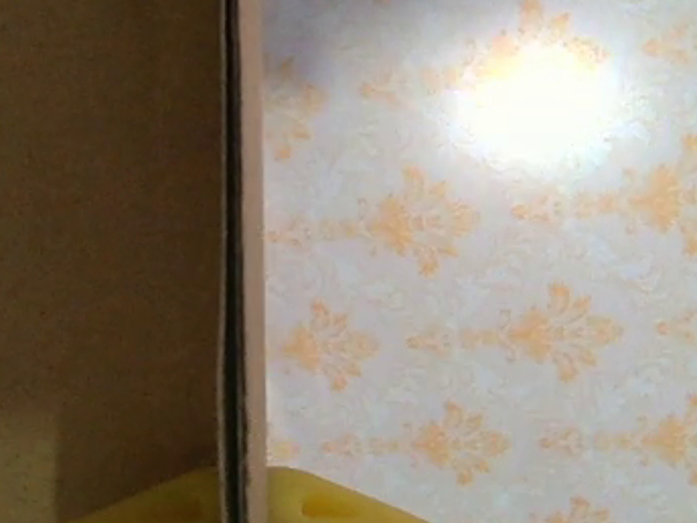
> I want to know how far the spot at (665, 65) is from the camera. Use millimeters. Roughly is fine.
~350 mm
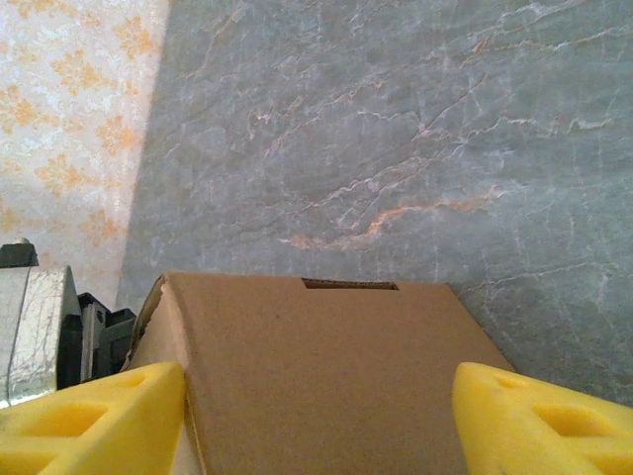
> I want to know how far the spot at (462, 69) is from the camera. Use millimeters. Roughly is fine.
~221 mm
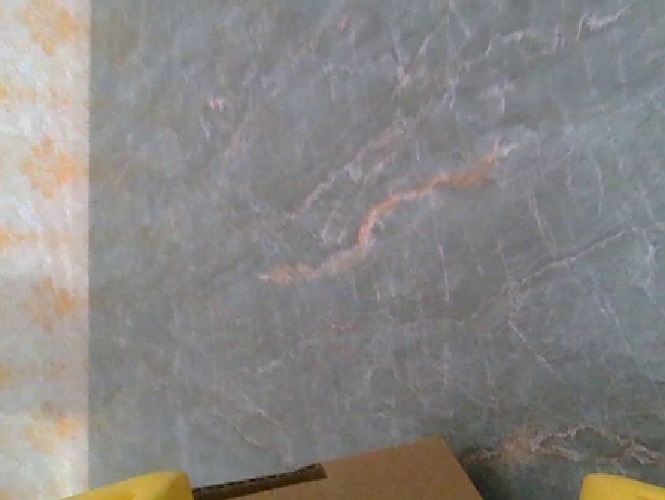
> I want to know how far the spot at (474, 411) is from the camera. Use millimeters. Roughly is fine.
~210 mm
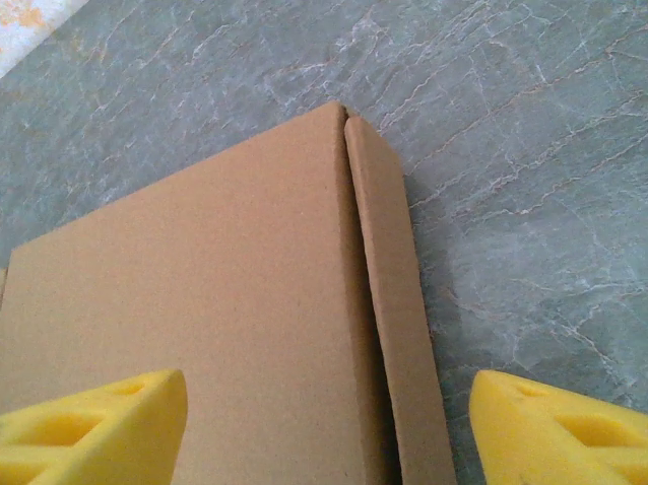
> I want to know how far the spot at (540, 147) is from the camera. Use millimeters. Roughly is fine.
~169 mm
